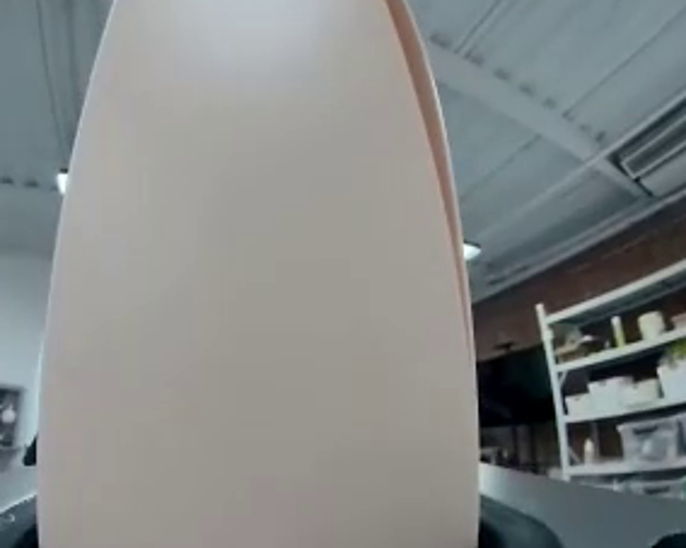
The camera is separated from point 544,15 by 161.7 cm.
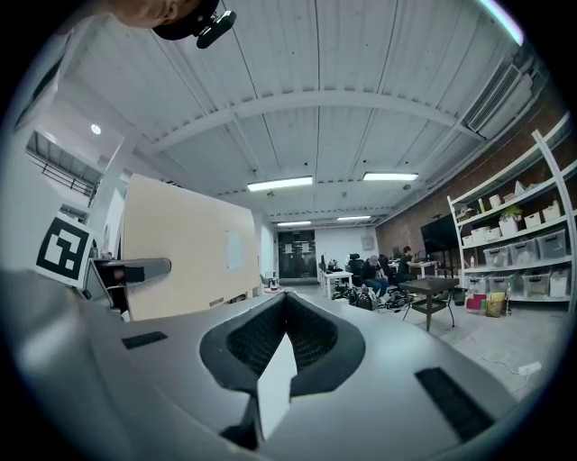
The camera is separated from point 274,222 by 492.1 cm.
